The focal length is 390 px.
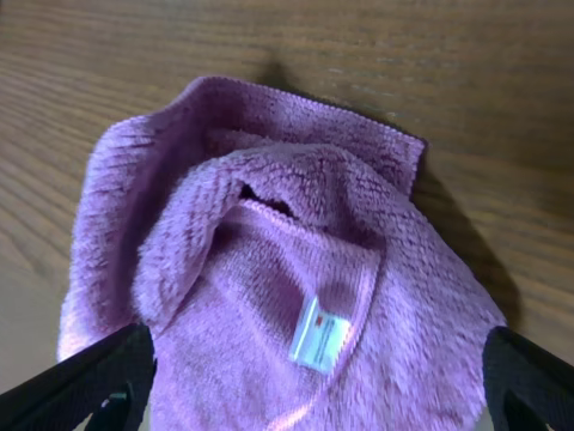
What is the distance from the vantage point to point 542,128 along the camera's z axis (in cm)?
12.8

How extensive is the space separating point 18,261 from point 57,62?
13.5cm

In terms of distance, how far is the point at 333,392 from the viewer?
5.61 inches

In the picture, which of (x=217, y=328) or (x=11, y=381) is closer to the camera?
(x=217, y=328)

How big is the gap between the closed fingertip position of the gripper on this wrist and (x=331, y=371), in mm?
53

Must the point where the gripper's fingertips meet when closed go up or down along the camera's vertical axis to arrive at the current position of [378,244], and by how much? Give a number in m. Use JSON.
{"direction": "up", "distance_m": 0.024}

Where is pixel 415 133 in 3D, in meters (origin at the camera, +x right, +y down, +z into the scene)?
(0.051, -0.032, 0.150)

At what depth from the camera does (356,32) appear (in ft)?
0.533

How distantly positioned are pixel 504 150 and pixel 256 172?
89mm

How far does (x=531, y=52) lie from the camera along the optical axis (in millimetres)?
130

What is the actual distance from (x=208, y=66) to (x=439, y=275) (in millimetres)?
152

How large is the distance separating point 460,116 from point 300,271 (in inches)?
3.29

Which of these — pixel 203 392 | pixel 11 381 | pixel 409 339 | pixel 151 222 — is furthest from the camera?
pixel 11 381

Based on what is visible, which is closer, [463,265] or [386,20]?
[463,265]

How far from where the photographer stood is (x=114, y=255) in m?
0.142

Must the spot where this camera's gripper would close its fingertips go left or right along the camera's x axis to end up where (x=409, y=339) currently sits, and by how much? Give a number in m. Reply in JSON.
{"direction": "right", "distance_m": 0.035}

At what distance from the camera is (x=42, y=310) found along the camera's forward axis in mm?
261

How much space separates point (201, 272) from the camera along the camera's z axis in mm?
165

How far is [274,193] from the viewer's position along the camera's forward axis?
0.432 feet

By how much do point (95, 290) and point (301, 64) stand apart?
0.125 meters

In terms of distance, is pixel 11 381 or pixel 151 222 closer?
pixel 151 222

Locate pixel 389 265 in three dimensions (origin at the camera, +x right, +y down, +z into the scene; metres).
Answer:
(0.035, 0.017, 0.131)

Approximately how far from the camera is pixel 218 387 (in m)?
0.171

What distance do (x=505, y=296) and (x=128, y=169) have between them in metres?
0.139

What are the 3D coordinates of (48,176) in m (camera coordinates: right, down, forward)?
(-0.154, -0.025, 0.262)

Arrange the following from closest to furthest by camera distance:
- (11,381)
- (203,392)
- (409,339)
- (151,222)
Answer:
(409,339), (151,222), (203,392), (11,381)

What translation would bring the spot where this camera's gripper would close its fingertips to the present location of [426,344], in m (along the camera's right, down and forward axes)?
(0.039, 0.008, 0.030)
